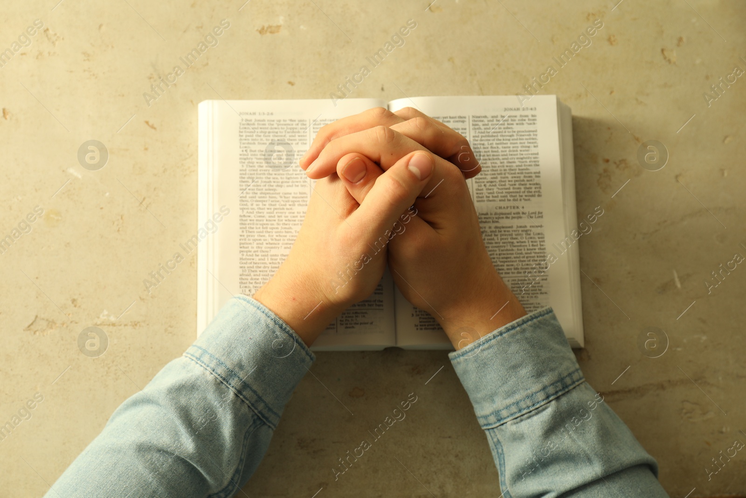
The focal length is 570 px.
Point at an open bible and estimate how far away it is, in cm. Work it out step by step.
Location: (283, 191)
Edges: (200, 200), (576, 215)
Apparent span = √((576 − 200)² + (215 − 200)²) = 376 px
True span ≈ 28.8 cm
Depth = focal length × true span / apparent span = 570 × 28.8 / 376 = 43.7 cm
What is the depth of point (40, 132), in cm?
45.0
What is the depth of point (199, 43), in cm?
45.8
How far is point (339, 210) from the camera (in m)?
0.375
